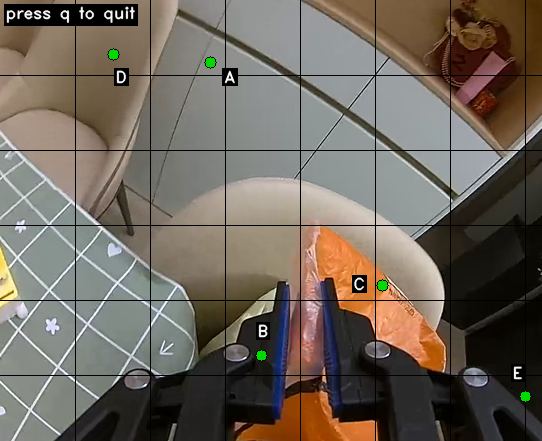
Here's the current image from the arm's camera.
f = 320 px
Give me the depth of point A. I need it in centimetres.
About 78.9 centimetres from the camera.
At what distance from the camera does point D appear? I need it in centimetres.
It's roughly 61.3 centimetres from the lens.
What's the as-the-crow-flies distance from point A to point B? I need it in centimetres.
I get 86.5 centimetres.
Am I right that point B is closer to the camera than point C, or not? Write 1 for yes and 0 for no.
1
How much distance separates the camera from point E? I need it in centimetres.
Roughly 104.5 centimetres.
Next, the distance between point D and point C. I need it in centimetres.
Straight line: 77.0 centimetres.
